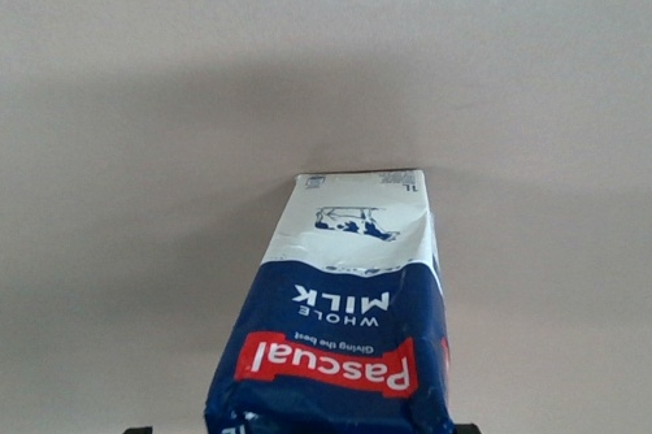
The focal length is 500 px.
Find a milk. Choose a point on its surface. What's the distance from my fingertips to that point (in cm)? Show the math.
Where the fingertips would meet: pixel (303, 433), depth ≈ 16.4 cm
Milk: pixel (347, 351), depth ≈ 14.6 cm
Forward = object depth - fingertip depth = 14.6 - 16.4 = -1.8 cm
Right of the fingertips ≈ 1.4 cm
Down from the fingertips ≈ -3.0 cm
Straight-line distance = √(forward² + right² + down²) = √((-1.8)² + 1.4² + (-3.0)²) = 3.8 cm
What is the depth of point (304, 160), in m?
0.292
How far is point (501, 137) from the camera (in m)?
0.283
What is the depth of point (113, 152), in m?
0.293
